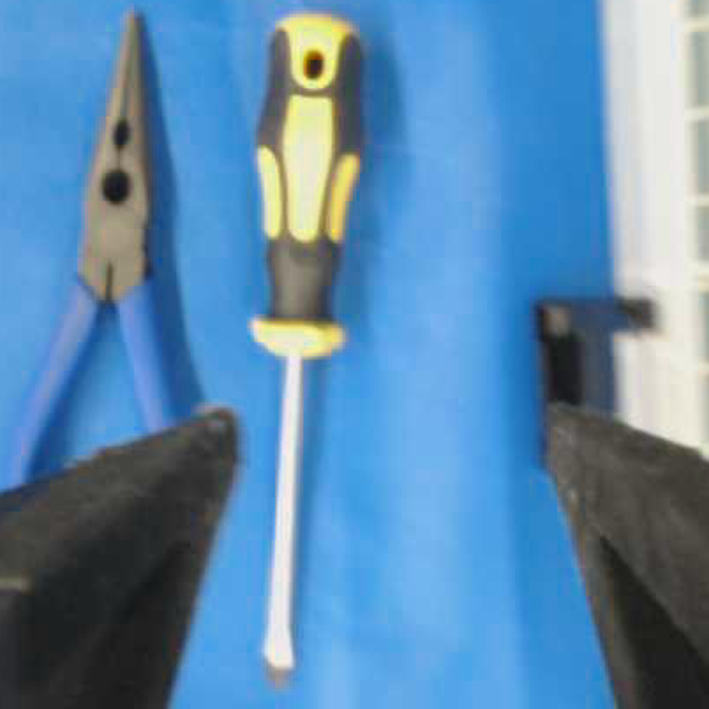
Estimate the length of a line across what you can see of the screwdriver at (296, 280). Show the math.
Real span ≈ 16.8 cm
Endpoints: (264, 639), (321, 12)
Apparent span = √((321 - 264)² + (639 - 12)²) = 630 px
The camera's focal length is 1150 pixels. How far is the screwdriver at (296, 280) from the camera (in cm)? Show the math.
Distance from the camera = focal length × real span / apparent span = 1150 × 16.8 / 630 = 30.7 cm
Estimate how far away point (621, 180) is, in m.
0.306
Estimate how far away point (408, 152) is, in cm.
30.6
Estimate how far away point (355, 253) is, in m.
0.309
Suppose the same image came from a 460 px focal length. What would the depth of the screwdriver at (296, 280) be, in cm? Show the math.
Distance from the camera = focal length × real span / apparent span = 460 × 16.8 / 630 = 12.3 cm
